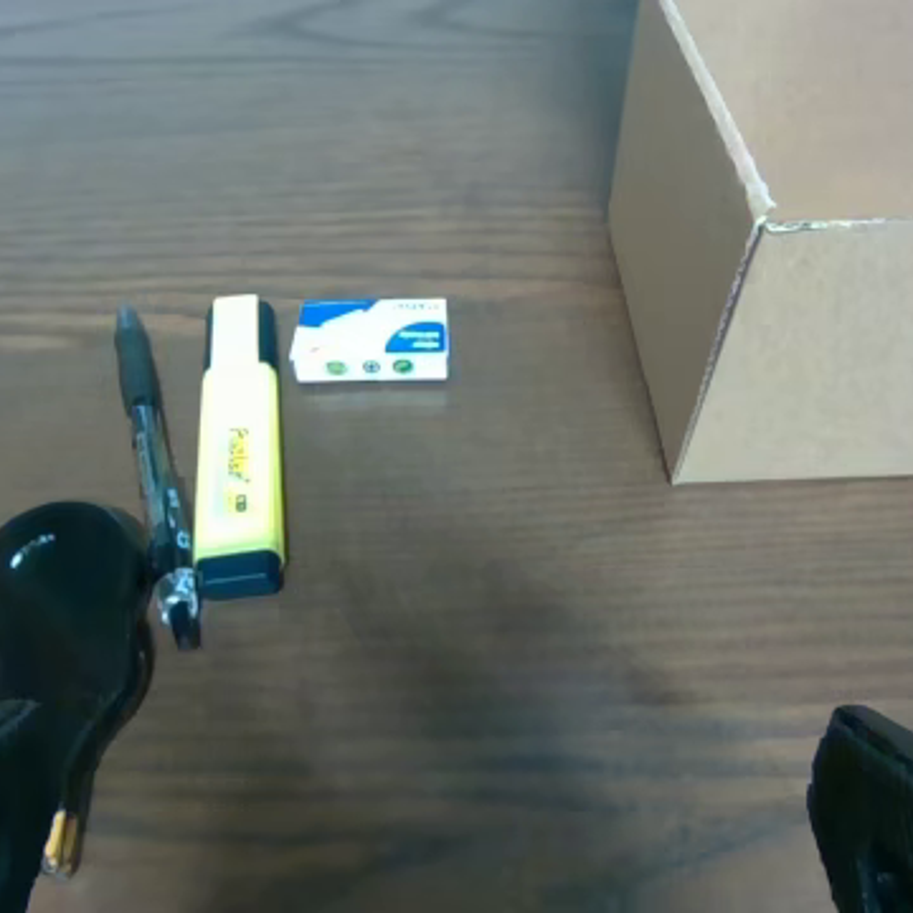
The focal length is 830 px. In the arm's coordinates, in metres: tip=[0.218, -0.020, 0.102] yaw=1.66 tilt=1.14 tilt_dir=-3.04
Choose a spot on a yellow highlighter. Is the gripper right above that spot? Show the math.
Yellow highlighter: pixel (237, 465)
Spot straight below the gripper: below the image
Error right in the image: about -0.060 m
Error up in the image: about 0.121 m
Image right, in the arm's axes = (cos(yaw), sin(yaw)) = (cos(1.66), sin(1.66)) = (-0.089, 0.996)
Image up, in the arm's axes = (-sin(yaw), cos(yaw)) = (-0.996, -0.089)
Move = error right * image right + error up * image up = -0.060 * (-0.089, 0.996) + 0.121 * (-0.996, -0.089) = (-0.115, -0.071) m
Goal = tip + move = (0.218, -0.020) + (-0.115, -0.071) = (0.103, -0.091) m
Distance to move = sqrt((-0.115)^2 + (-0.071)^2) = 0.135 m
Lined up (within 0.02 m)? 0.135 >= 0.02, so no
